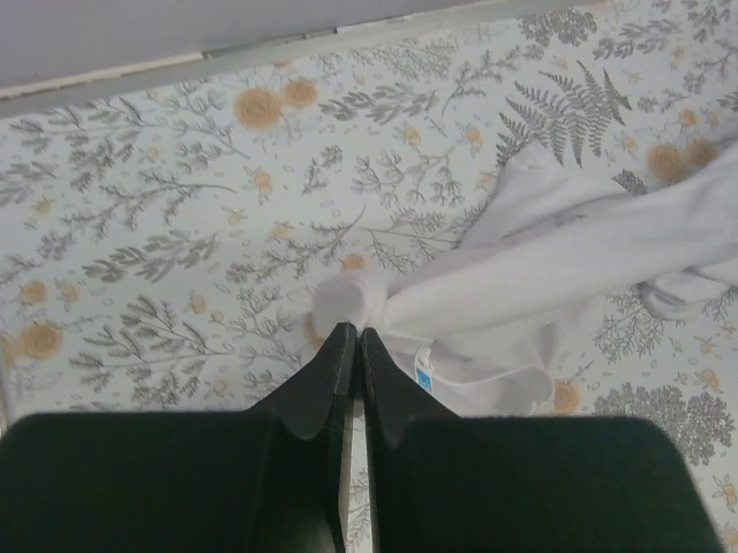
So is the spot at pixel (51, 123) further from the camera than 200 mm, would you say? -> Yes.
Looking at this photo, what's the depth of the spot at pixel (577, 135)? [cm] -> Around 42.4 cm.
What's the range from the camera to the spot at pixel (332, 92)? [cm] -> 40.5 cm or so.
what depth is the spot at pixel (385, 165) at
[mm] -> Depth: 399 mm.
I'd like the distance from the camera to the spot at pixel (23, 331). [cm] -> About 34.4 cm.
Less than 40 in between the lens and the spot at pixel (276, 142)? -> Yes.
